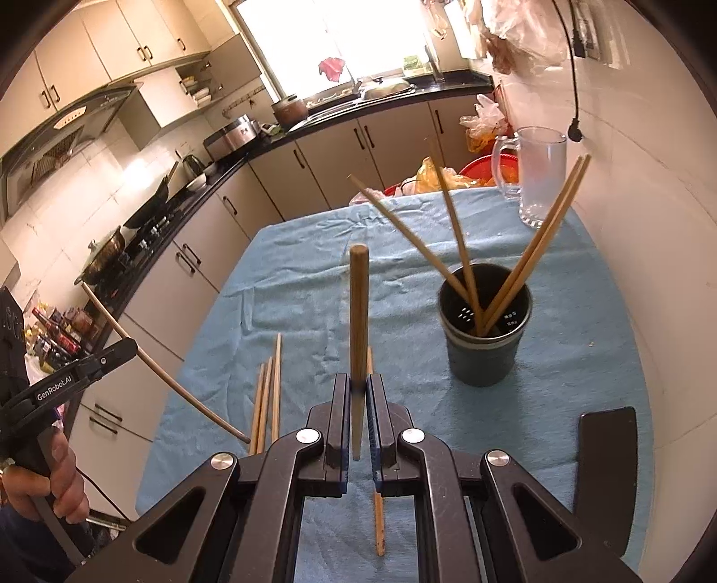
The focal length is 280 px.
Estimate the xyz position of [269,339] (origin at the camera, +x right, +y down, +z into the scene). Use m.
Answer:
(-0.129, 0.045, 0.408)

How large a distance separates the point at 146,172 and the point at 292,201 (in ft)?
3.43

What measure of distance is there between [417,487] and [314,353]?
1.003ft

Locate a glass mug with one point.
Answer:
(540, 175)

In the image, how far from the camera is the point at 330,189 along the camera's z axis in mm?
1525

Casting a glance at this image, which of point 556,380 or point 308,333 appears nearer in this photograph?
point 556,380

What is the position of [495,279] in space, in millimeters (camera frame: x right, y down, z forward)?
(128, -28, 224)

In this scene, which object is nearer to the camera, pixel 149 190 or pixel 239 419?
pixel 239 419

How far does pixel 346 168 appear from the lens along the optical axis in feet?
4.58

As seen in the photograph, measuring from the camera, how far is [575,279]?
277 mm

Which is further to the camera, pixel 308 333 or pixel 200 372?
pixel 200 372

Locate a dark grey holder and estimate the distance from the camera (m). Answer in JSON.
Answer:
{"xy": [486, 359], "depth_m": 0.208}

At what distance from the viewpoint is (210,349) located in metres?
0.44

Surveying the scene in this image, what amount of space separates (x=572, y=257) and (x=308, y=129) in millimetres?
1407

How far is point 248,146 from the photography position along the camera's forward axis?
4.690ft

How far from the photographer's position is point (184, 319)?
104.7 cm

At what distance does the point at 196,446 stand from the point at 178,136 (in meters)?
2.12

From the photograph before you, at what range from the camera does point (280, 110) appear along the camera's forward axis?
4.627 feet

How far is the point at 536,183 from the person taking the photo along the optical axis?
0.30m
